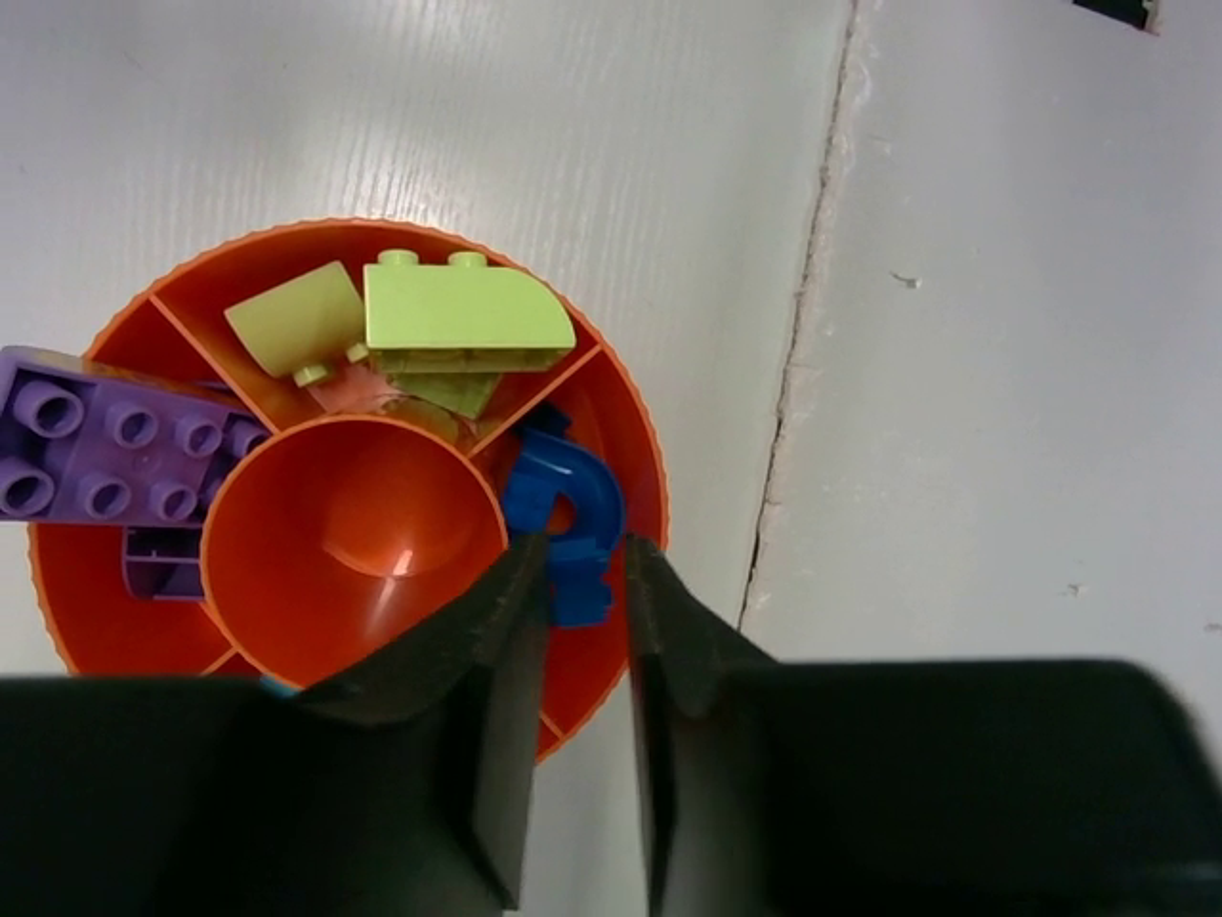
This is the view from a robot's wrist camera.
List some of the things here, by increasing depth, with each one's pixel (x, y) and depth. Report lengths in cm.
1. purple toy block: [83, 442]; 14.9 cm
2. light green toy block: [464, 314]; 17.0 cm
3. light green toy block: [304, 323]; 19.2 cm
4. light green toy block: [464, 394]; 20.3 cm
5. purple toy block: [159, 564]; 20.3 cm
6. blue toy block: [548, 467]; 23.1 cm
7. blue toy block: [545, 417]; 23.6 cm
8. orange divided bowl: [354, 522]; 24.2 cm

